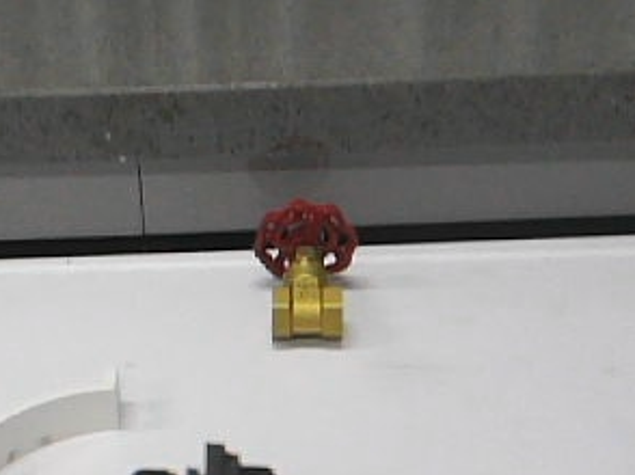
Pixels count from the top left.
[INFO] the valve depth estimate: 52 centimetres
